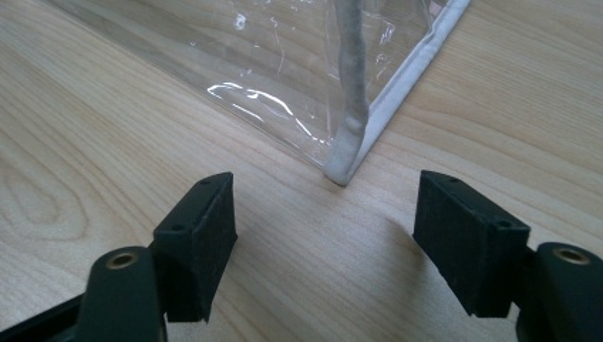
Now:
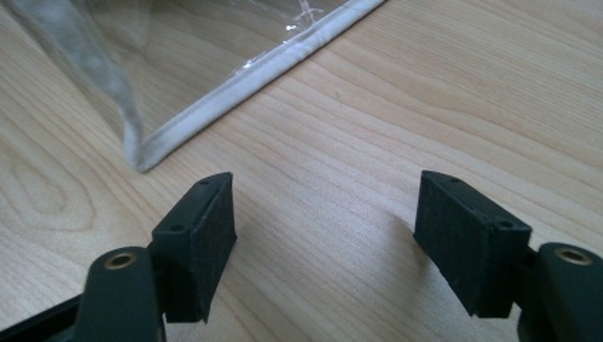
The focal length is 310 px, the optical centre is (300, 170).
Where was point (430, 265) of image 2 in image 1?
[423, 267]
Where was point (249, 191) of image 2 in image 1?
[241, 197]
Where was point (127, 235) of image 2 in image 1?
[120, 243]
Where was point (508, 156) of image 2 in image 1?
[497, 157]
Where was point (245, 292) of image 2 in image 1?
[238, 298]
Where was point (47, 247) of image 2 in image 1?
[40, 257]
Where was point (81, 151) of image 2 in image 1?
[74, 161]
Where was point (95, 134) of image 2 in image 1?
[88, 143]
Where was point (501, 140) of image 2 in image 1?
[489, 141]
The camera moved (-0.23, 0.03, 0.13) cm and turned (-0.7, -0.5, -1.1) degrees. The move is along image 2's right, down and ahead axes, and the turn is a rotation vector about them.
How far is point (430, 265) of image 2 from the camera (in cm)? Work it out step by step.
Match in image 1: (423, 267)
Lens distortion: small
Corrected for the turn = (423, 267) rotated by (0.7, 0.5, 1.1) degrees = (424, 266)
Parallax in x = 424 − 430 = -6 px, too small to triangulate
Depth ≈ 10.4 cm
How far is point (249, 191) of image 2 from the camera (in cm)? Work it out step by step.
Match in image 1: (241, 197)
Lens distortion: small
Corrected for the turn = (241, 197) rotated by (0.7, 0.5, 1.1) degrees = (243, 192)
Parallax in x = 243 − 249 = -6 px, too small to triangulate
Depth ≈ 11.6 cm
